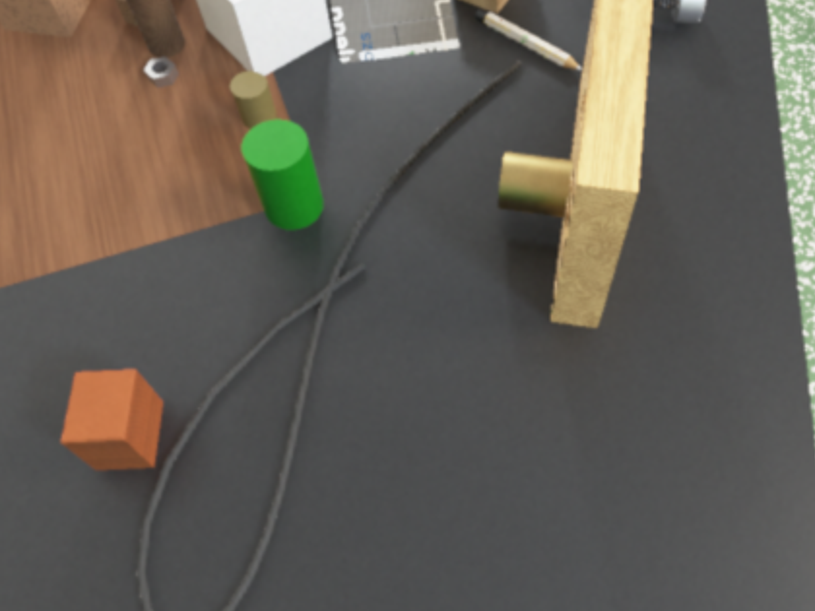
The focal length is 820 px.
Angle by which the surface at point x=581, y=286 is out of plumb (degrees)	0 degrees
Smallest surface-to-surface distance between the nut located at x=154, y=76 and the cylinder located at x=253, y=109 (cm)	6 centimetres
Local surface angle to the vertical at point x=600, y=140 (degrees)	90 degrees
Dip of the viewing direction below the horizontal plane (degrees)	61 degrees
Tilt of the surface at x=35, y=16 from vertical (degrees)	0 degrees
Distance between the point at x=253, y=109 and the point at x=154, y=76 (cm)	9 centimetres
